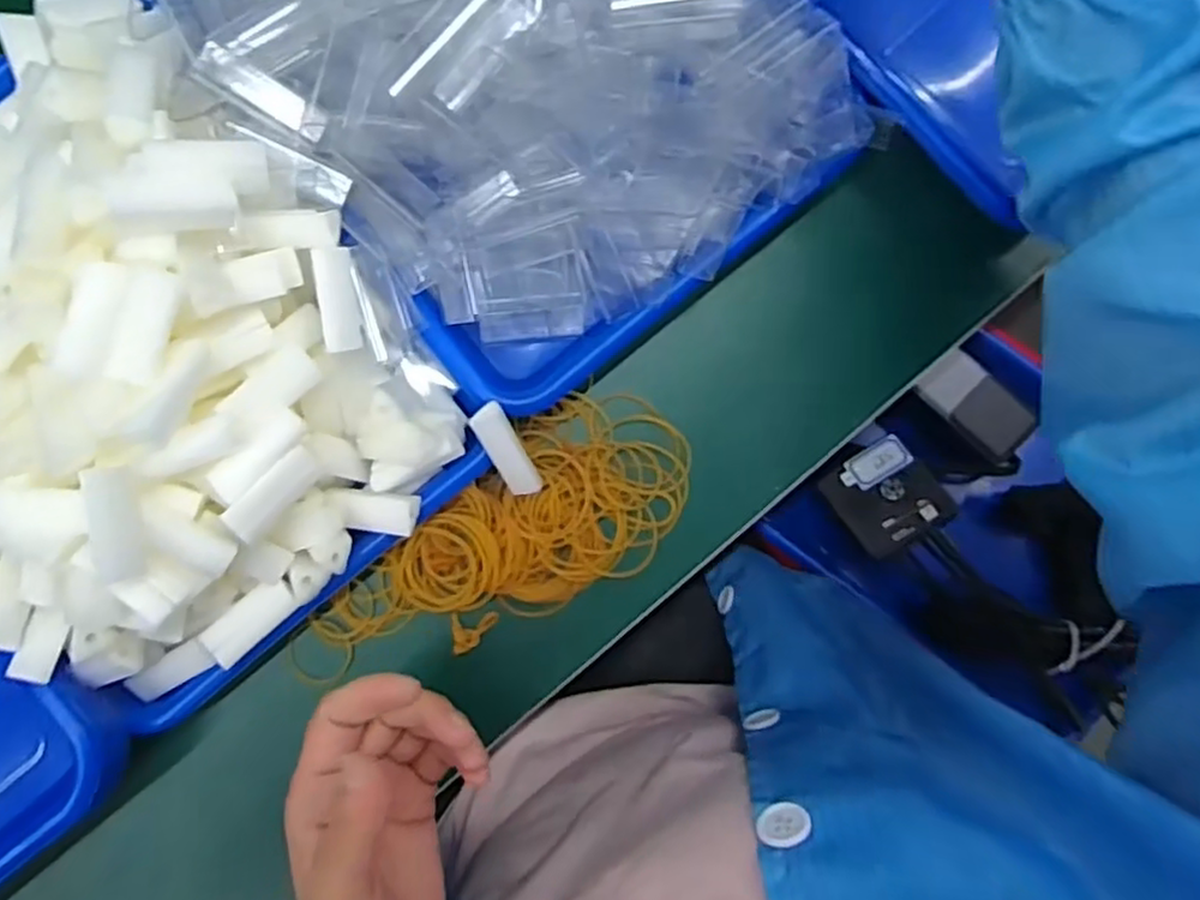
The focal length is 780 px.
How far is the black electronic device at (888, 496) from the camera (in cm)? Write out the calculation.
Edges: (857, 452), (919, 539)
Actual span ≈ 8.3 cm
Span in the image = sqrt((919 - 857)^2 + (539 - 452)^2) = 107 px
Distance = focal length * actual span / span in the image = 780 * 8.3 / 107 = 60.5 cm
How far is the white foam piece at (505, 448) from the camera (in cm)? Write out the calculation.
Edges: (480, 408), (533, 494)
Actual span ≈ 4.9 cm
Span in the image = sqrt((533 - 480)^2 + (494 - 408)^2) = 101 px
Distance = focal length * actual span / span in the image = 780 * 4.9 / 101 = 37.8 cm
